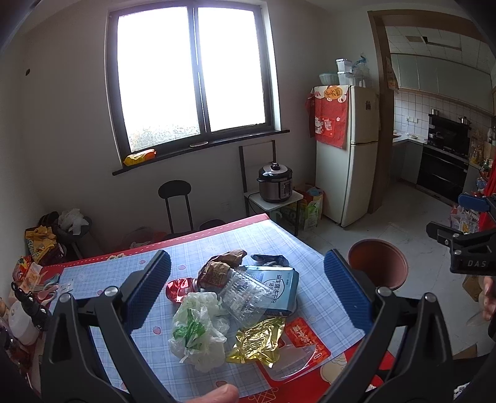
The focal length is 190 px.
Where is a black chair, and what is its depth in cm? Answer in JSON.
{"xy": [174, 189], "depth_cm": 127.6}
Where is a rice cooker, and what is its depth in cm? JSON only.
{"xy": [275, 183], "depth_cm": 144.7}
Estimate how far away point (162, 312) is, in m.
0.447
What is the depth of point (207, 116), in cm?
148.4
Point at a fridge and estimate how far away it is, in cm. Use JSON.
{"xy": [347, 154], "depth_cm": 149.2}
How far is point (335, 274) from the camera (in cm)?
9.6
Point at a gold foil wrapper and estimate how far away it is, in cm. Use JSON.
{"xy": [257, 340], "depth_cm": 32.6}
